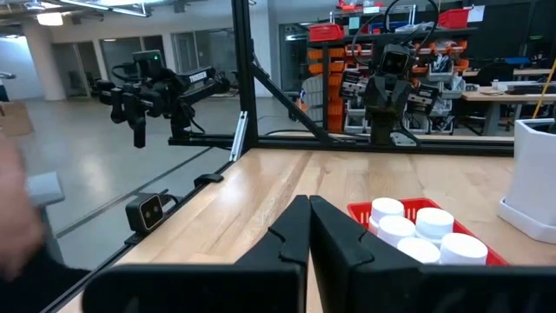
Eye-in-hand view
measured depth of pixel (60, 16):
4333 millimetres.
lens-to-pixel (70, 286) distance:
324 millimetres.
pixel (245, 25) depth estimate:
729 millimetres.
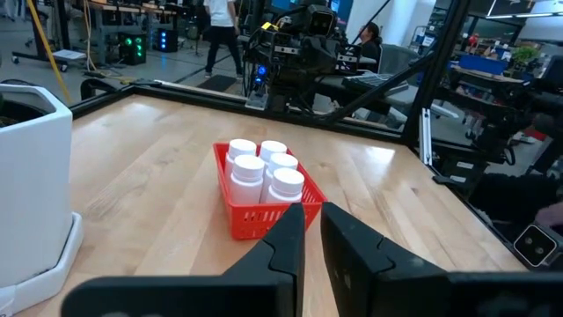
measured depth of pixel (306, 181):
357 millimetres.
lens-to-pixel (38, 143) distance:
185 millimetres.
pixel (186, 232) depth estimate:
310 millimetres.
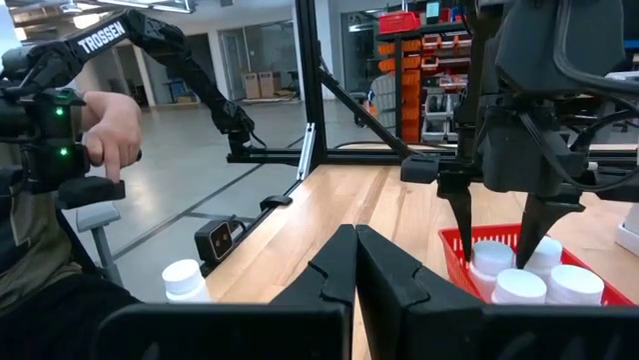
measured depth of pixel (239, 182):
3227 millimetres.
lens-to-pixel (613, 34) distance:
177 millimetres.
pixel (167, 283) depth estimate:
318 millimetres.
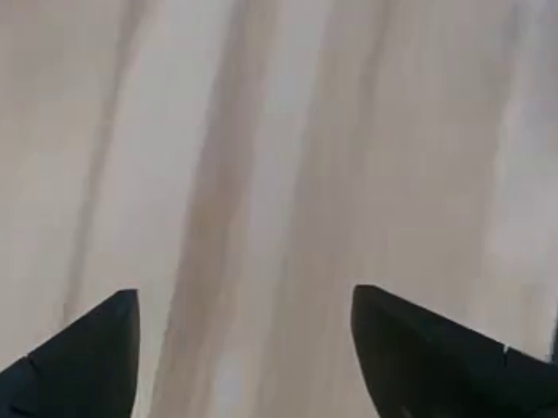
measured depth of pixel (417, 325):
90 millimetres.
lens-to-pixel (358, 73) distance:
266 millimetres.
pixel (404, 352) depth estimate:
89 millimetres.
